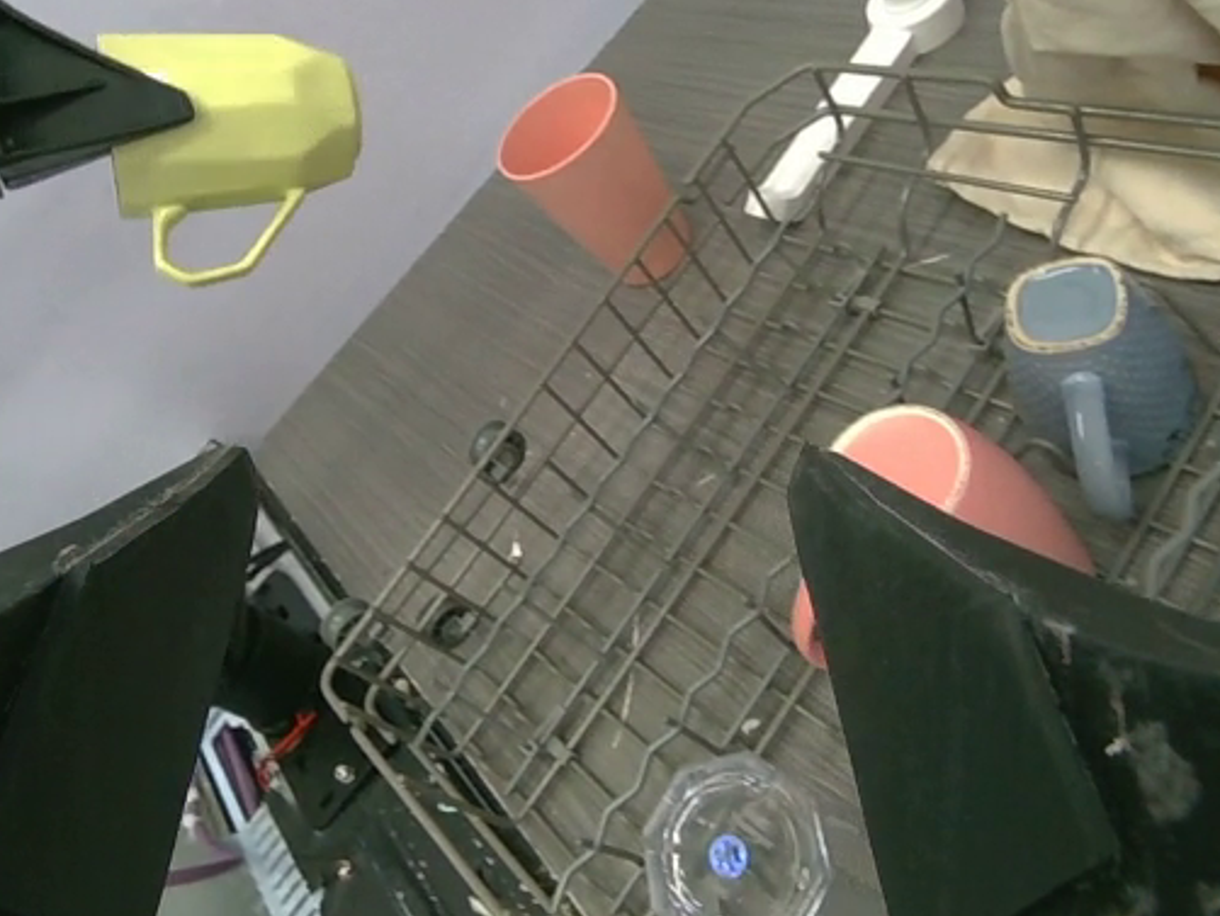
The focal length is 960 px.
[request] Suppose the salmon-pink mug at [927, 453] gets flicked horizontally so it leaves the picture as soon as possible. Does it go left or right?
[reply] right
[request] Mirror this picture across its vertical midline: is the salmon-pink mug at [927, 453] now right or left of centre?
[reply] left
